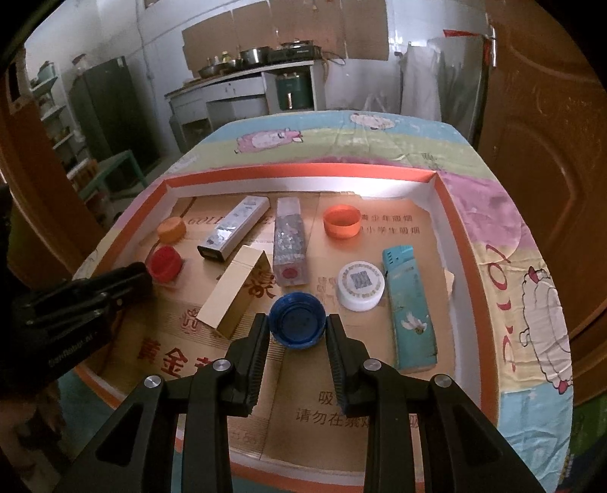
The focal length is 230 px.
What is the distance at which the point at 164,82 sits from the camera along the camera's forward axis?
5.294ft

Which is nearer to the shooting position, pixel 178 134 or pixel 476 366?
pixel 476 366

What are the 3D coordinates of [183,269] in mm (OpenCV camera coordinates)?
(-95, 8, 176)

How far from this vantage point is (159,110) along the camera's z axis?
187.0 cm

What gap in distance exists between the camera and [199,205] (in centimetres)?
24.1

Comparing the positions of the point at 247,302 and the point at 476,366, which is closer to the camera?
the point at 476,366

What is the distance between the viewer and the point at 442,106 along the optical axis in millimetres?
1012

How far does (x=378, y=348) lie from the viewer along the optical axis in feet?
0.399

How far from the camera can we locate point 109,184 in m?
1.767

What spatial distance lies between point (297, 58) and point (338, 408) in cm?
160.5

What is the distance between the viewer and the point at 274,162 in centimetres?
28.9

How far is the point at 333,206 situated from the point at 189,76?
2.492m

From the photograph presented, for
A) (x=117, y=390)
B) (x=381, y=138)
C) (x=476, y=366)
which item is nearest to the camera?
(x=476, y=366)

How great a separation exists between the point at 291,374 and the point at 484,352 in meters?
0.107

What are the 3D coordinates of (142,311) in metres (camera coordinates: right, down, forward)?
(-0.128, 0.042, 0.156)

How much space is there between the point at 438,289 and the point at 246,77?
5.551ft

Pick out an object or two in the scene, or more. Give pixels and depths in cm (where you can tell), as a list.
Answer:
- blue cap (297,321): 12.1 cm
- gold box (237,290): 13.5 cm
- clear glitter-filled box (289,242)
- silvery patterned box (234,228): 17.9 cm
- white cap (361,285): 13.3 cm
- teal box (410,307): 12.1 cm

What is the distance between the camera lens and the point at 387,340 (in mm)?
123
